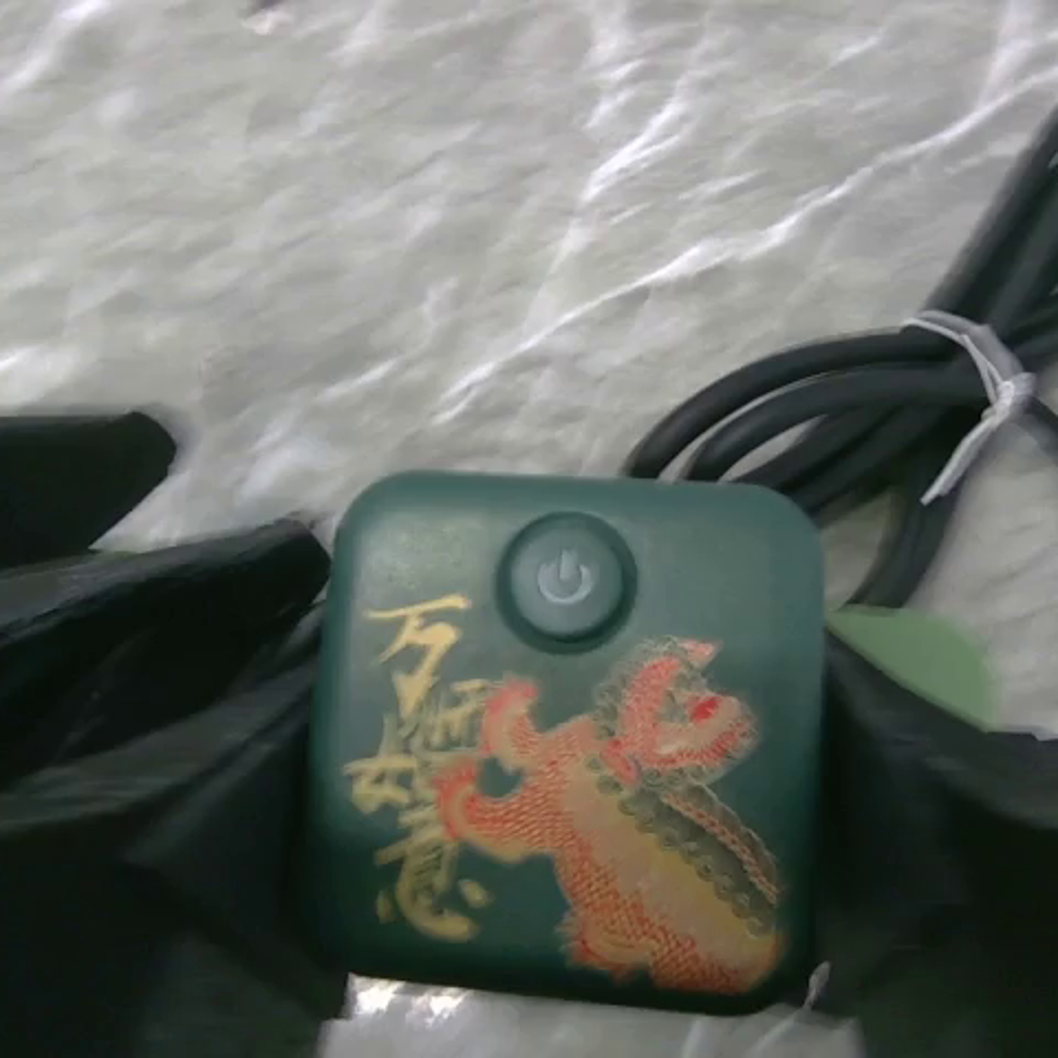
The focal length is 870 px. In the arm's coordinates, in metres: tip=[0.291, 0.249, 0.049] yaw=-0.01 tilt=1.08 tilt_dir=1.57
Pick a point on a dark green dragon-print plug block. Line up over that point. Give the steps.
Dark green dragon-print plug block: pixel (567, 739)
Going straight down, the gripper lands at: (593, 631)
Error right in the image ~ 0.001 m
Error up in the image ~ -0.016 m
Image right, in the arm's axes = (cos(yaw), sin(yaw)) = (cos(-0.01), sin(-0.01)) = (1.000, -0.010)
Image up, in the arm's axes = (-sin(yaw), cos(yaw)) = (0.010, 1.000)
Move = error right * image right + error up * image up = 0.001 * (1.000, -0.010) + (-0.016) * (0.010, 1.000) = (0.001, -0.016) m
Target = tip + move = (0.291, 0.249) + (0.001, -0.016) = (0.292, 0.233) m
Length of the move = sqrt(0.001**2 + (-0.016)**2) = 0.016 m
Lined up already (within 0.02 m)? 0.016 < 0.02, so yes
